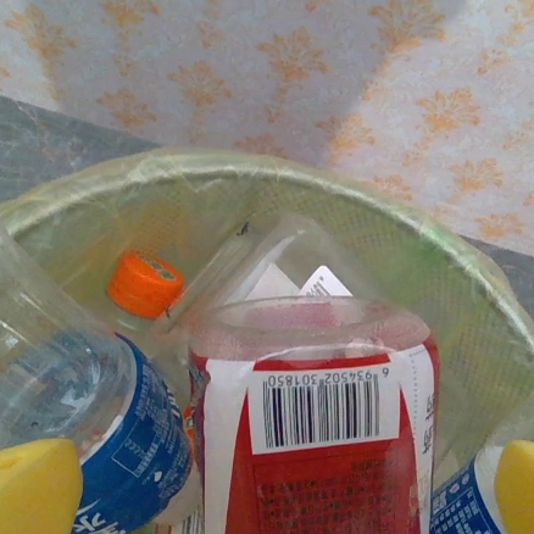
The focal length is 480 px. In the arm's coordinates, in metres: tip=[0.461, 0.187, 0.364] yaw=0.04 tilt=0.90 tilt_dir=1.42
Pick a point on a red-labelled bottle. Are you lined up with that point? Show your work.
Red-labelled bottle: pixel (313, 482)
Spot straight below the gripper: (277, 464)
Error right in the image ≈ 0.008 m
Error up in the image ≈ -0.003 m
Image right, in the arm's axes = (cos(yaw), sin(yaw)) = (cos(0.04), sin(0.04)) = (0.999, 0.040)
Image up, in the arm's axes = (-sin(yaw), cos(yaw)) = (-0.040, 0.999)
Move = error right × image right + error up × image up = 0.008 × (0.999, 0.040) + (-0.003) × (-0.040, 0.999) = (0.008, -0.003) m
New position = tip + move = (0.461, 0.187) + (0.008, -0.003) = (0.469, 0.184) m
Length of the move = √(0.008² + (-0.003)²) = 0.009 m
Lined up (within 0.02 m)? 0.009 < 0.02, so yes
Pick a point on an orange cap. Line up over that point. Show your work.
Orange cap: pixel (145, 284)
Spot straight below the gripper: (277, 464)
Error right in the image ≈ -0.040 m
Error up in the image ≈ 0.078 m
Image right, in the arm's axes = (cos(yaw), sin(yaw)) = (cos(0.04), sin(0.04)) = (0.999, 0.040)
Image up, in the arm's axes = (-sin(yaw), cos(yaw)) = (-0.040, 0.999)
Move = error right × image right + error up × image up = -0.040 × (0.999, 0.040) + 0.078 × (-0.040, 0.999) = (-0.043, 0.076) m
New position = tip + move = (0.461, 0.187) + (-0.043, 0.076) = (0.418, 0.263) m
Length of the move = √((-0.043)² + 0.076²) = 0.087 m
Lined up before moving (within 0.02 m)? 0.087 ≥ 0.02, so no
